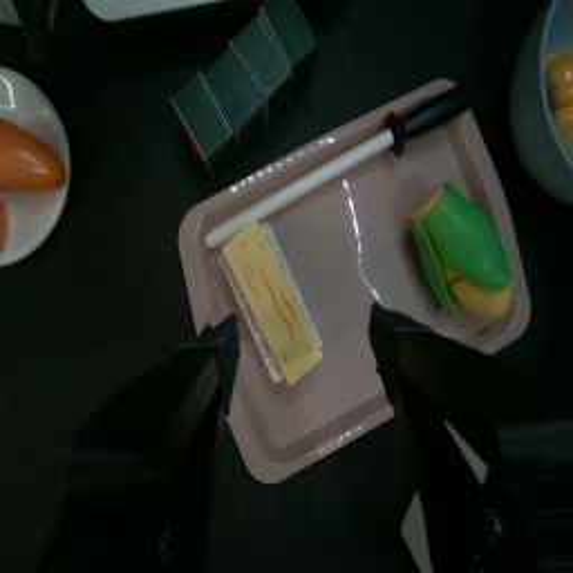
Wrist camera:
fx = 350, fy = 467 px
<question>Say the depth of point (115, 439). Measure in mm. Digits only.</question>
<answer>72</answer>
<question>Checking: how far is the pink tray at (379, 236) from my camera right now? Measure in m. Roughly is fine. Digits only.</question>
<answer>0.25</answer>
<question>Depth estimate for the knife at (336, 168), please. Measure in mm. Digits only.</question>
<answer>244</answer>
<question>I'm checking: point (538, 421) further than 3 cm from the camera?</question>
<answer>yes</answer>
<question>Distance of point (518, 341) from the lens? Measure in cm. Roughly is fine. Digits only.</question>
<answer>25</answer>
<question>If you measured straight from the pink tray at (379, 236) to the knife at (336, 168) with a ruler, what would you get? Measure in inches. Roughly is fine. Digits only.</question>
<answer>2</answer>
